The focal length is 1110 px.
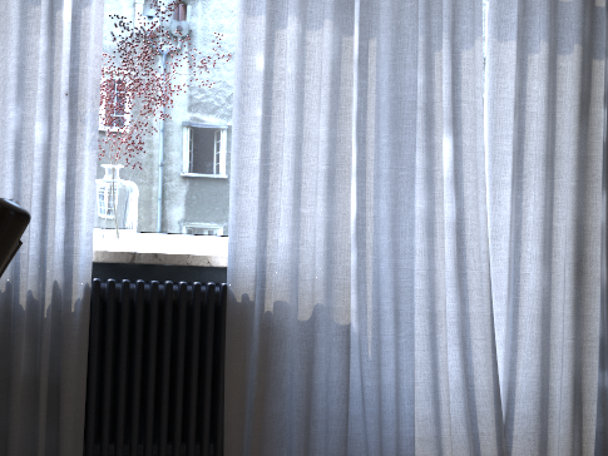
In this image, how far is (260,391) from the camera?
3563 mm

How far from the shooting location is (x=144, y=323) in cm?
366

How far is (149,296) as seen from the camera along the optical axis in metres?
3.58

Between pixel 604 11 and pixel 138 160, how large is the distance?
1.73m

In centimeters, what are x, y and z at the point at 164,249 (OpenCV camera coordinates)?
(-49, 8, 391)

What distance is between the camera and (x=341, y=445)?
3.62 metres

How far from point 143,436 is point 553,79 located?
1862mm

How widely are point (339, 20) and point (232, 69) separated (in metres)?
0.51

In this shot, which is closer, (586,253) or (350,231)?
(350,231)

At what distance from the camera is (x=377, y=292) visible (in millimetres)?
3693

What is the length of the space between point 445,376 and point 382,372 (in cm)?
21

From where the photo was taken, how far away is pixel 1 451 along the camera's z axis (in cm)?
339

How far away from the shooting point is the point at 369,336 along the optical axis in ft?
12.0

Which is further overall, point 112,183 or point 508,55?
point 508,55

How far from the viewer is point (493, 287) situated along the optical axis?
3843 mm

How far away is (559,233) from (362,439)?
3.27 ft

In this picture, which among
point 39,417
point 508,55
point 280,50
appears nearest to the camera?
point 39,417

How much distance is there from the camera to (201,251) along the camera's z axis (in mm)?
3949

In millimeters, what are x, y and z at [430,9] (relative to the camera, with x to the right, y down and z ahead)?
(426, -735, 3764)

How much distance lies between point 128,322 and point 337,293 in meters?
0.69

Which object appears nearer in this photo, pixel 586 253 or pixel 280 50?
pixel 280 50

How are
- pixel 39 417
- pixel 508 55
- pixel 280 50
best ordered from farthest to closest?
pixel 508 55 > pixel 280 50 > pixel 39 417

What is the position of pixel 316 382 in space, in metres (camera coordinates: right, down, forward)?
(0.04, 0.51, 3.66)
